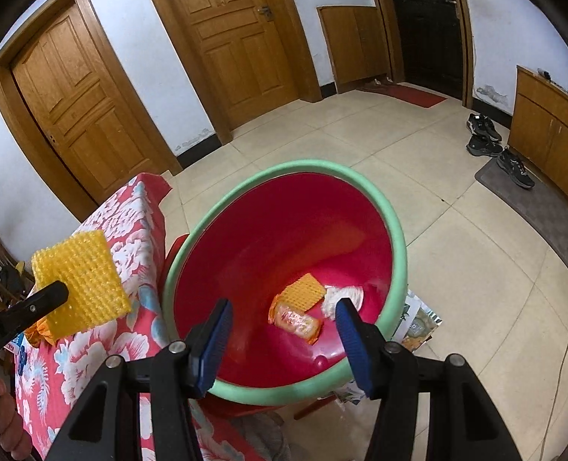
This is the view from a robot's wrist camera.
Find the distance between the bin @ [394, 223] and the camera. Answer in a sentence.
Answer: Along the camera's viewing axis, the bin @ [394, 223] is 6.7 inches out.
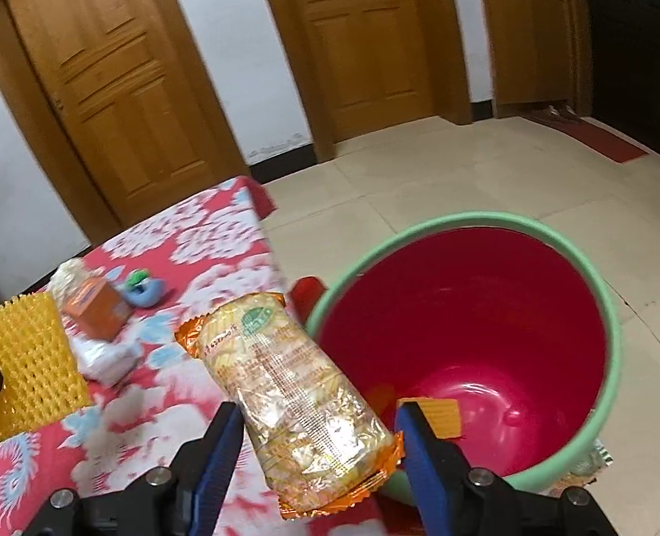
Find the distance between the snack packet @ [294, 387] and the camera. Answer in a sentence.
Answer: Along the camera's viewing axis, the snack packet @ [294, 387] is 4.4 inches out.
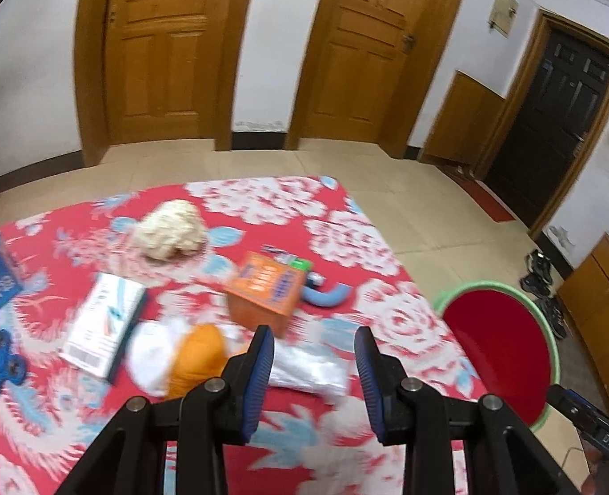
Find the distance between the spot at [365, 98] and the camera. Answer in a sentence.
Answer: Along the camera's viewing axis, the spot at [365, 98] is 72.5 inches out.
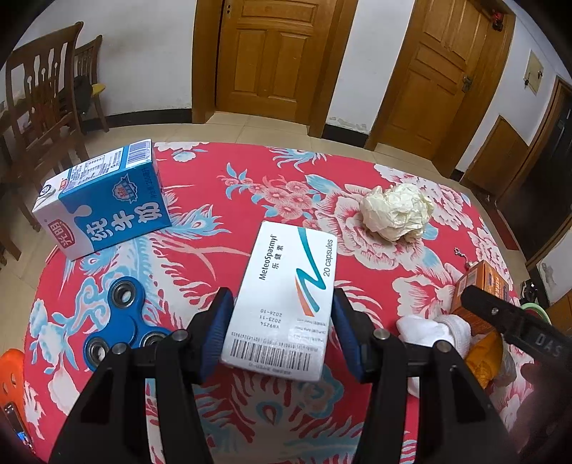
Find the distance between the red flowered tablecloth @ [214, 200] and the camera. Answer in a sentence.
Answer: Along the camera's viewing axis, the red flowered tablecloth @ [214, 200] is 7.4 inches out.
